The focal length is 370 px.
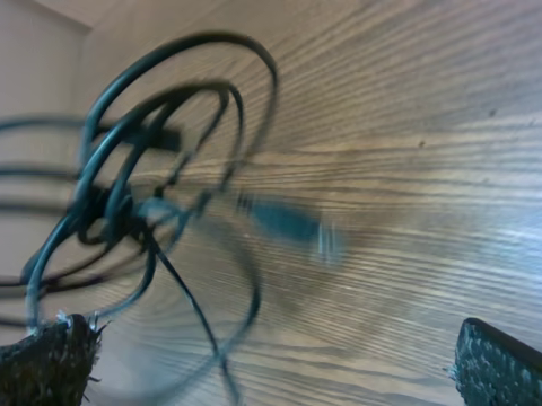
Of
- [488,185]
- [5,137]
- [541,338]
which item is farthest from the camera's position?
[5,137]

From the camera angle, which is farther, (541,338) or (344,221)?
(344,221)

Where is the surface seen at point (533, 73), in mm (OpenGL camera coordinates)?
(154, 76, -208)

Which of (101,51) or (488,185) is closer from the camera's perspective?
(488,185)

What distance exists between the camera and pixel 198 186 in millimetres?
451

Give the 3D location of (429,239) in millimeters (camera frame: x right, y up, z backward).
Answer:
(105, -24, -240)

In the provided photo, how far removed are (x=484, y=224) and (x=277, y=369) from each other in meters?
0.21

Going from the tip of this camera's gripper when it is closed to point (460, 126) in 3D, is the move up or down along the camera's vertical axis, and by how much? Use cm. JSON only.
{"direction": "up", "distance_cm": 8.4}

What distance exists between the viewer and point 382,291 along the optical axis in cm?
26.0

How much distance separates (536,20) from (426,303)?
0.607ft

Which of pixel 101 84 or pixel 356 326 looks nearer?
pixel 356 326

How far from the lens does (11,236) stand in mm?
834

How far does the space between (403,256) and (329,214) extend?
72 millimetres

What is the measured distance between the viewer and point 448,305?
226 millimetres

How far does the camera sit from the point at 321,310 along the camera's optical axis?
0.969 ft

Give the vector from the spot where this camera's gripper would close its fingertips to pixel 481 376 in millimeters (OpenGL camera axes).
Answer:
(47, -6, 12)

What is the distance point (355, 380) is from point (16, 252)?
2.814 ft

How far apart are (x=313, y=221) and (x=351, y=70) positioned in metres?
0.13

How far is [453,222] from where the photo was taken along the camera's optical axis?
230 mm

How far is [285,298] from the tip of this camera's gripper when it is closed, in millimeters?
236

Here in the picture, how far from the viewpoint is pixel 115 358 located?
55.2cm

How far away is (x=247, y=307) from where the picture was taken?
0.36 meters

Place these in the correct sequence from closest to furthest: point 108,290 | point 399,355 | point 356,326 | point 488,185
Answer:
1. point 488,185
2. point 399,355
3. point 356,326
4. point 108,290

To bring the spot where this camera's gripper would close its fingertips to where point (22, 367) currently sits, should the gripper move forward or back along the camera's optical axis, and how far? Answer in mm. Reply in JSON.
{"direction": "back", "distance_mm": 26}

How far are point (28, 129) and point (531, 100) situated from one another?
0.98 m

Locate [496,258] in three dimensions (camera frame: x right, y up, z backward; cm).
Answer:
(13.2, -3.3, -21.0)

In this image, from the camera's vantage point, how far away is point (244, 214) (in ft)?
1.25
